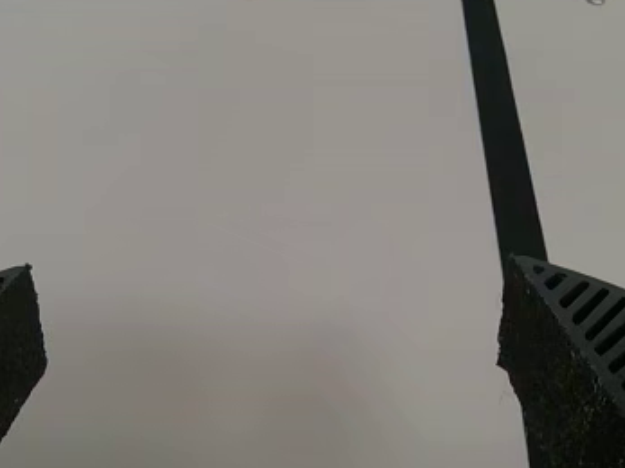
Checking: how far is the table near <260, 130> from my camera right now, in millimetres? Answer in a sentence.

The table near <260, 130> sits about 437 mm away.

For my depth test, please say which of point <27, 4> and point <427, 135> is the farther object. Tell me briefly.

Looks like point <27, 4>.

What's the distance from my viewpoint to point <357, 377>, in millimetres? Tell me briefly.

About 318 mm.

